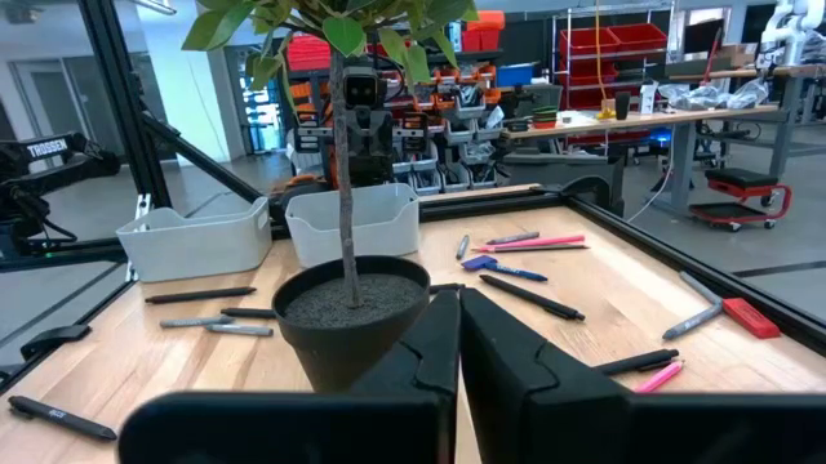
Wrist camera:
Prompt: Is the gripper going to be short of the black pen at [27, 407] even after moving 300 mm in the direction it points? Return a boolean.
Response: False

Prompt: Tell me which way, left or right, the TCP should go for the pink pencil at [673, 369].
Response: right

Prompt: how much the gripper must go left-right, up-down and front-back for touching the red eraser in millimeters? Digits only. Count right and up and forward as positive.
Response: 299, -150, 250

Prompt: In tool terms, how much left/right and up/down until the tool tip points at the black pen at [27, 407] in millimeters? Digits only. Use signs: + is right and up.
Response: -345, -210

Prompt: Distance of the pink pencil at [673, 369] from the lens in millimeters? Digits only.
Response: 335

